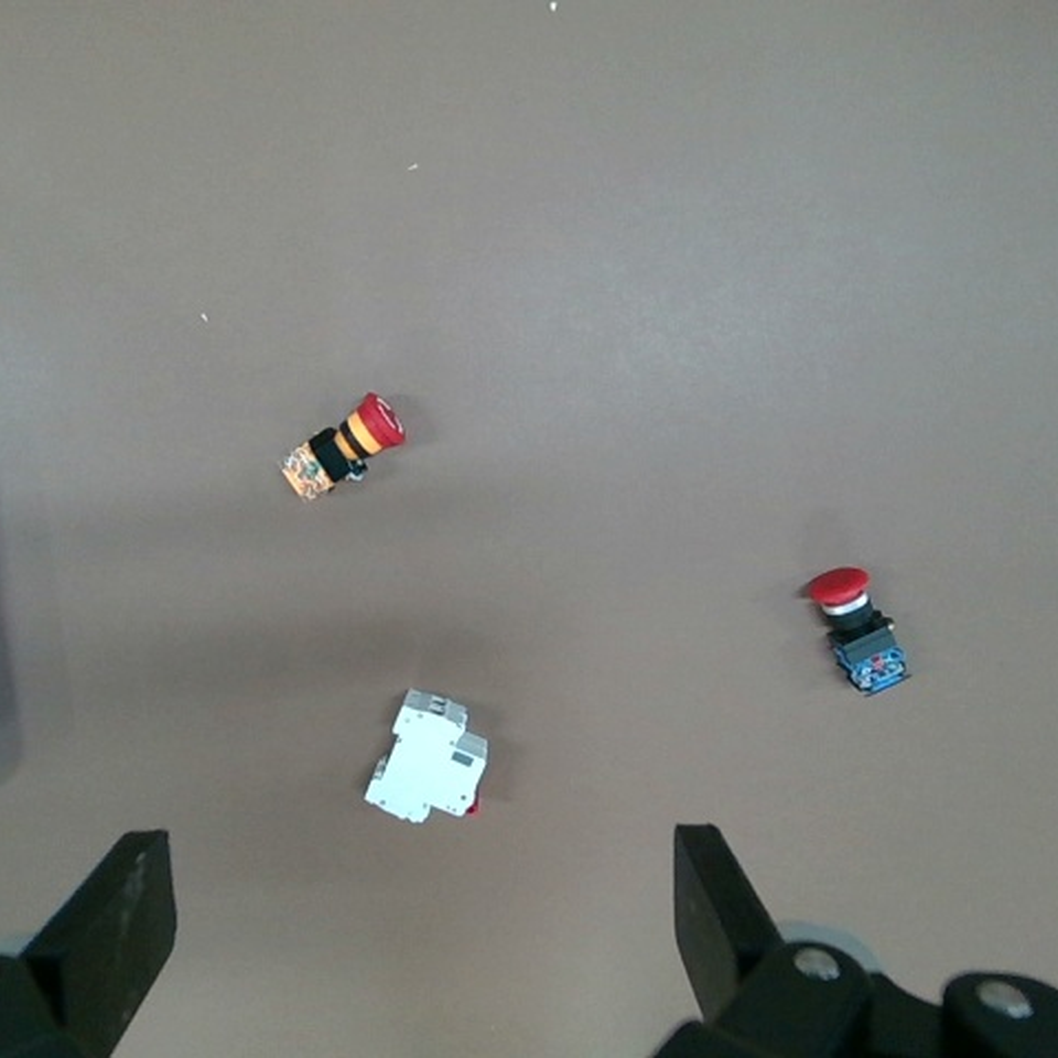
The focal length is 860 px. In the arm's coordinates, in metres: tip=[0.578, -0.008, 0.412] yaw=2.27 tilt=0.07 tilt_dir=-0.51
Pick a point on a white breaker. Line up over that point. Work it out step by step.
White breaker: at (433, 770)
Spot straight below the gripper: (499, 533)
Offset right in the image ≈ -0.044 m
Offset up in the image ≈ -0.155 m
Image right, in the arm's axes = (cos(yaw), sin(yaw)) = (cos(2.27), sin(2.27)) = (-0.644, 0.765)
Image up, in the arm's axes = (-sin(yaw), cos(yaw)) = (-0.765, -0.644)
Move = offset right * image right + offset up * image up = -0.044 * (-0.644, 0.765) + (-0.155) * (-0.765, -0.644) = (0.147, 0.066) m
Goal = tip + move = (0.578, -0.008) + (0.147, 0.066) = (0.725, 0.058) m
Distance to move = sqrt(0.147^2 + 0.066^2) = 0.161 m
Lined up already (within 0.02 m)? 0.161 >= 0.02, so no
